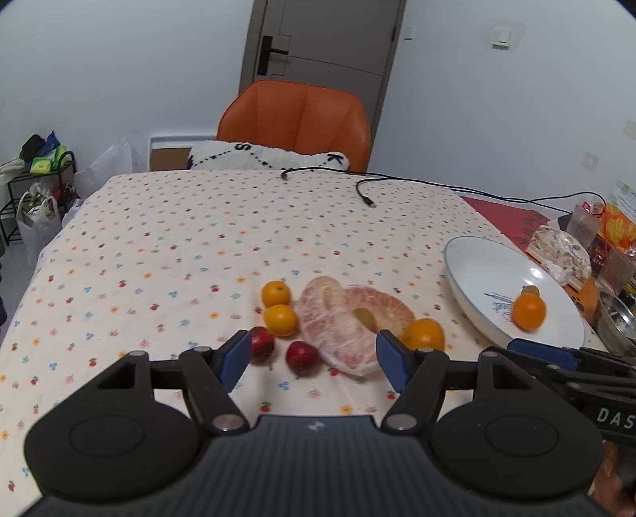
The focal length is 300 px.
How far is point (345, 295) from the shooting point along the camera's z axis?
225 mm

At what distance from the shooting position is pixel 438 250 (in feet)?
1.268

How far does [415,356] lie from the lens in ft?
0.356

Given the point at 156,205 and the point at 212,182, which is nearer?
the point at 156,205

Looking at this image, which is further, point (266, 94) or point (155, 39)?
point (155, 39)

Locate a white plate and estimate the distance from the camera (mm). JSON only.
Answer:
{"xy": [477, 266], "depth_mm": 341}

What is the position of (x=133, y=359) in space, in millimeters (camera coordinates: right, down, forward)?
(-62, 32, 83)

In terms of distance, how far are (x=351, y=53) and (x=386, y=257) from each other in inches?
64.50

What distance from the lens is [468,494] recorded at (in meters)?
0.036

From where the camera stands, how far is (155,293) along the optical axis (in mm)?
230

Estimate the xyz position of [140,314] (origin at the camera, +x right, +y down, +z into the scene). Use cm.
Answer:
(-14.2, 3.9, 20.8)

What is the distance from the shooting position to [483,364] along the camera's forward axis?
0.271ft

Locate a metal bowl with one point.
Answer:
[614, 322]

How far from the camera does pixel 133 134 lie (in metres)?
1.325

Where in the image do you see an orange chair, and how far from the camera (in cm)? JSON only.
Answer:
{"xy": [296, 119], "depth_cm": 87.9}

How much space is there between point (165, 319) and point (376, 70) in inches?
73.33

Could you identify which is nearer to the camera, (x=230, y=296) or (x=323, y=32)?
(x=230, y=296)

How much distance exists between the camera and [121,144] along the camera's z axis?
1184mm

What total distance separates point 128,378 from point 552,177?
1136mm

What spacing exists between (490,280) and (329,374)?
0.848ft
